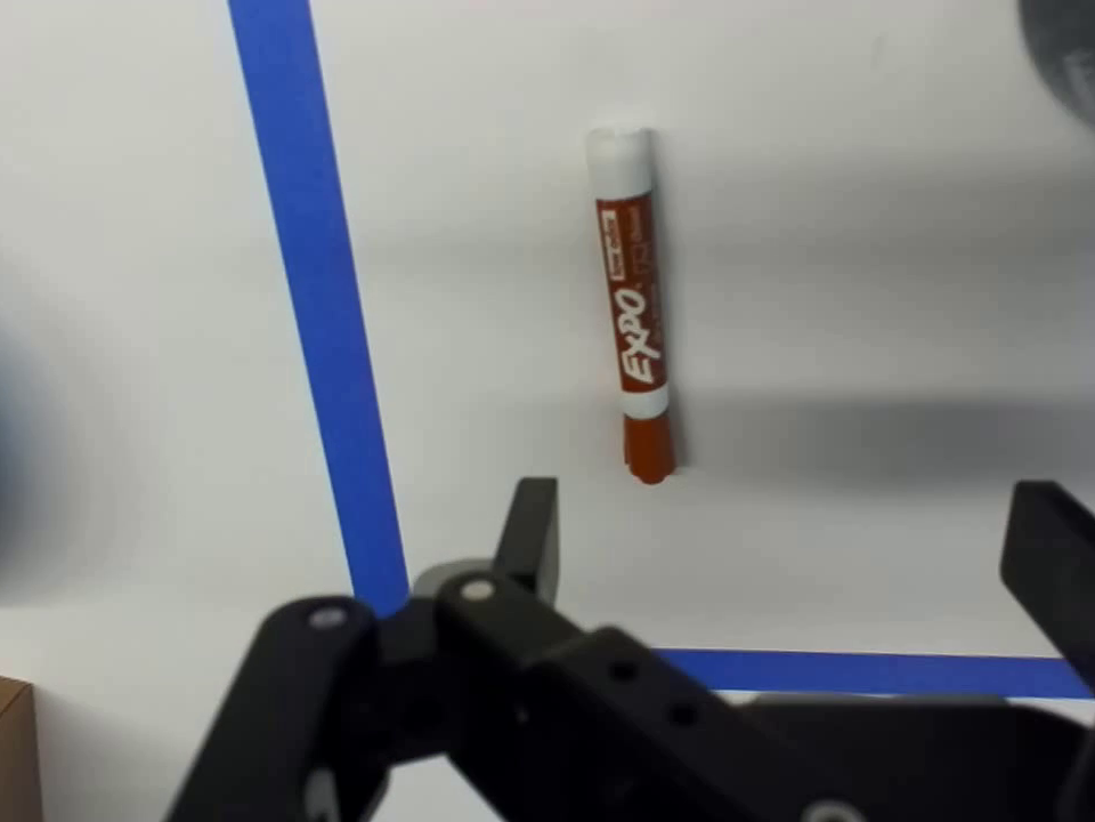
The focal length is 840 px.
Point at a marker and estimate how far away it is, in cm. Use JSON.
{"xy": [617, 150], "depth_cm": 25.0}
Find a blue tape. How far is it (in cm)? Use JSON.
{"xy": [277, 58], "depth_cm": 24.9}
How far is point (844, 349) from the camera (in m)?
0.287
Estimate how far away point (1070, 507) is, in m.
0.141
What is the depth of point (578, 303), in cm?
28.3
